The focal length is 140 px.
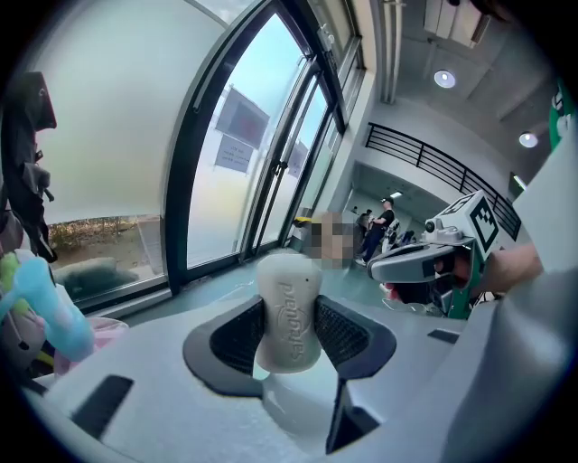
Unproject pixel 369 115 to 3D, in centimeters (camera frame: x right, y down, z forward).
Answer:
(218.0, -304.2, 266.1)

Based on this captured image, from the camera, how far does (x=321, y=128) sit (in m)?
1.663

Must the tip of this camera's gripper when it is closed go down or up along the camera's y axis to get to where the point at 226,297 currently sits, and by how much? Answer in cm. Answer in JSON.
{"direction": "down", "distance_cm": 52.9}

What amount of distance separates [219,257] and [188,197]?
720mm

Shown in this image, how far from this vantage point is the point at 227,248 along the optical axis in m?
1.308

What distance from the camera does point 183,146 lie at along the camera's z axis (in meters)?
0.539

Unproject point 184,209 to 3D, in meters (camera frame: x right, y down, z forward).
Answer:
(-0.639, -0.126, 0.725)

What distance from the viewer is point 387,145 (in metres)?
2.910

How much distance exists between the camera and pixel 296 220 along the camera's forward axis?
7.240ft

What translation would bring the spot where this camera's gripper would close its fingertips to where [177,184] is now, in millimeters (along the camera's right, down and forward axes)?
(-615, -300, 501)

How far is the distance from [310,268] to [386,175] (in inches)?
194.37

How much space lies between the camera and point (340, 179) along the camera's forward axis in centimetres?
262.9

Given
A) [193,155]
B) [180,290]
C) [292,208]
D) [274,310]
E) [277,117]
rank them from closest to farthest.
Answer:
[274,310], [193,155], [180,290], [277,117], [292,208]

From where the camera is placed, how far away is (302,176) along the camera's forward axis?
188.7cm

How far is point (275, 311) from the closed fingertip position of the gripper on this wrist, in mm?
27

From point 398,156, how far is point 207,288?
4811mm

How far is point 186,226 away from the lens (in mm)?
789

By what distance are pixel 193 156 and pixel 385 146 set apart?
4.397 m

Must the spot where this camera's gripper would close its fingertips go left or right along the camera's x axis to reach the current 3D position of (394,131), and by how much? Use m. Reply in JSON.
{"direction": "right", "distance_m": 2.975}

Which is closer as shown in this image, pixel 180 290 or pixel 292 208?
pixel 180 290

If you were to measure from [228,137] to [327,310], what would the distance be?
1.059m

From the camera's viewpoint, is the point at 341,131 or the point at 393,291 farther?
the point at 341,131

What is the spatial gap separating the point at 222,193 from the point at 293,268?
106.1cm

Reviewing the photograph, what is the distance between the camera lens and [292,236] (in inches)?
92.04

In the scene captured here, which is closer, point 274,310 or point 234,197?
point 274,310

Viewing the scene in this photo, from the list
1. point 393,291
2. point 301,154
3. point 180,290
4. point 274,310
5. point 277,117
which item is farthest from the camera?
point 301,154

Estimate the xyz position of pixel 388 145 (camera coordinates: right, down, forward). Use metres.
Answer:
(2.788, -2.334, 2.898)
